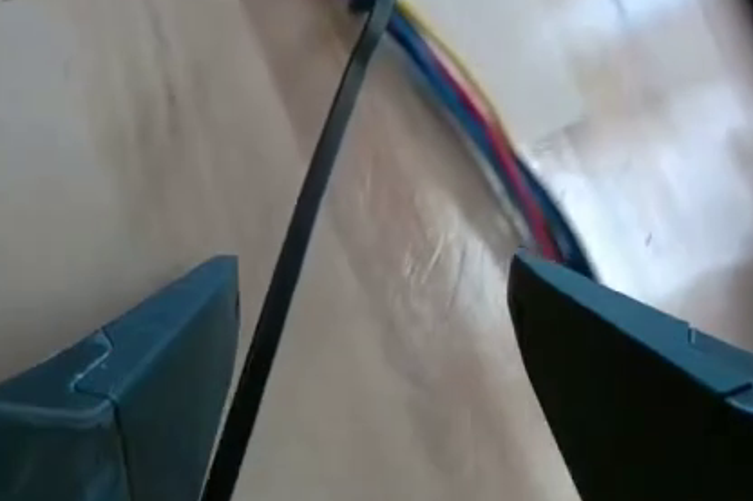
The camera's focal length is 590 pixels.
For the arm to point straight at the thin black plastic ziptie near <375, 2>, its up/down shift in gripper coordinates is 5 centimetres up.
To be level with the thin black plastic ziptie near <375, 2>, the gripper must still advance 6 centimetres.
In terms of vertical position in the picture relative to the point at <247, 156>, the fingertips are further down.
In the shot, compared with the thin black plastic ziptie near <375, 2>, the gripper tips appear lower.
